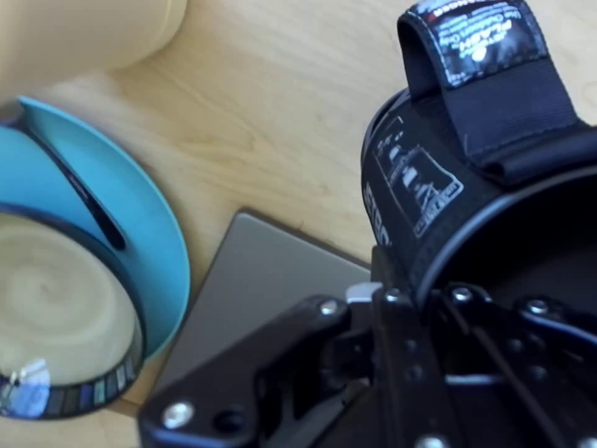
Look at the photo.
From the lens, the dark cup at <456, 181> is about 14 cm away.
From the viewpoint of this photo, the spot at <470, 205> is 13 cm away.
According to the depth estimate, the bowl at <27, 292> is 41 cm from the camera.
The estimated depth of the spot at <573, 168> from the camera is 12 cm.
